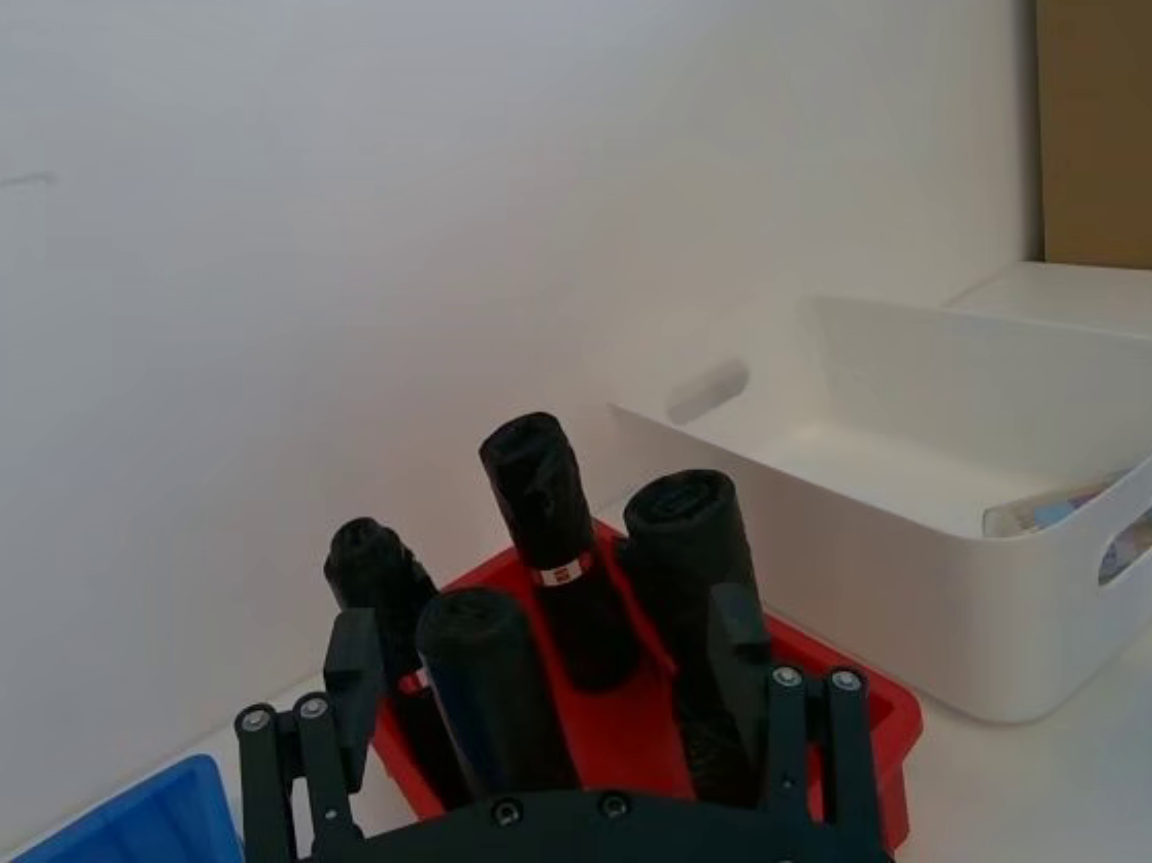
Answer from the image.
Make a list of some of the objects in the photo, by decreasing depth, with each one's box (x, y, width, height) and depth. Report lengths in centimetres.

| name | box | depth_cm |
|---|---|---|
| red plastic bin | [373, 550, 550, 299] | 42.4 |
| black plastic bag roll | [480, 412, 159, 280] | 39.2 |
| black plastic bag roll | [324, 517, 146, 292] | 35.4 |
| black plastic bag roll | [618, 470, 145, 337] | 30.5 |
| black plastic bag roll | [416, 587, 163, 210] | 27.6 |

